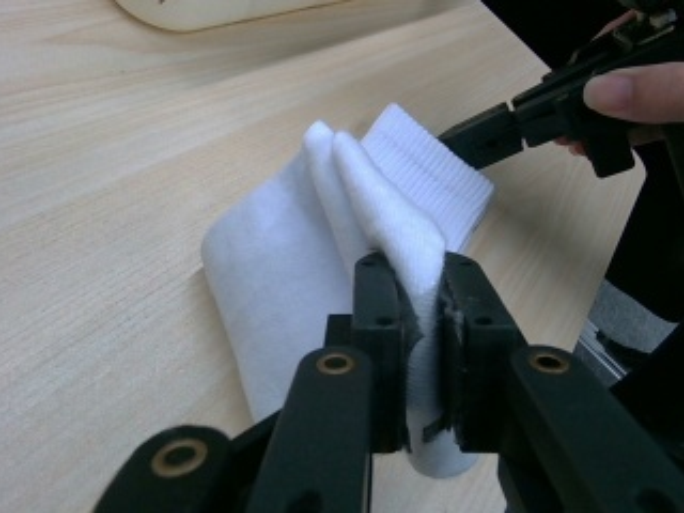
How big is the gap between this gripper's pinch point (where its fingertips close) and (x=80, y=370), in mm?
103

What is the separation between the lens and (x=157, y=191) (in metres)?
0.18

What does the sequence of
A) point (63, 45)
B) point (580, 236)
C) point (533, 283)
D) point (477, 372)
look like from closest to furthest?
point (477, 372) < point (63, 45) < point (533, 283) < point (580, 236)

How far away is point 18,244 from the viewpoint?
0.15 metres

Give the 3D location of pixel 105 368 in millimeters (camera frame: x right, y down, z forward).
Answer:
(-71, 34, 145)

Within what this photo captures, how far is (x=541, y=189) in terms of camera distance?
29.7 cm

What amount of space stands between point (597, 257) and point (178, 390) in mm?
257

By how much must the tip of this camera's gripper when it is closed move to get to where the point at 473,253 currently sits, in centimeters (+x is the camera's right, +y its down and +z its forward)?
(5.1, -0.9, 12.7)

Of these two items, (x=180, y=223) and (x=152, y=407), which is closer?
(x=152, y=407)

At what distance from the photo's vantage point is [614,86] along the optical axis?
16.9 cm

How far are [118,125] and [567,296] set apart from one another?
0.776 ft

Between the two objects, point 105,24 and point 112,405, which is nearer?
point 112,405

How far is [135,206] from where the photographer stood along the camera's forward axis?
175 millimetres

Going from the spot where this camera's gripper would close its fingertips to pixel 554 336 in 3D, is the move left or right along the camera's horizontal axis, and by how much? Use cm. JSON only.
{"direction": "right", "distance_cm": 9.2}

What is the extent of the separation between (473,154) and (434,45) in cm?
14.8

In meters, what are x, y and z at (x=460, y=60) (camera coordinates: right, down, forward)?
(0.088, -0.145, 0.337)

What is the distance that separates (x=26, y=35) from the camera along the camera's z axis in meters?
0.19

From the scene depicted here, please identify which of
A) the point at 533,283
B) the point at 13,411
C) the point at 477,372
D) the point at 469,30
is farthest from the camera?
the point at 469,30

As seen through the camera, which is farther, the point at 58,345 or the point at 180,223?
the point at 180,223

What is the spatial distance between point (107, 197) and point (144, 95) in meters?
0.06

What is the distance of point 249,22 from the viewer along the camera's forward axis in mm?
256

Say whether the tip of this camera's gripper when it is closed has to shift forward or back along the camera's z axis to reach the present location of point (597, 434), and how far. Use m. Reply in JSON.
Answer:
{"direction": "back", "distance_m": 0.060}

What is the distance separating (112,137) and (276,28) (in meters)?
0.12

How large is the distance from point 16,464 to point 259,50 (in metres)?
0.21

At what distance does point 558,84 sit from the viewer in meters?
0.21

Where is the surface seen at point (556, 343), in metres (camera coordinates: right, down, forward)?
(0.111, 0.045, 0.231)

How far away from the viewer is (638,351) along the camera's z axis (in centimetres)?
112.3
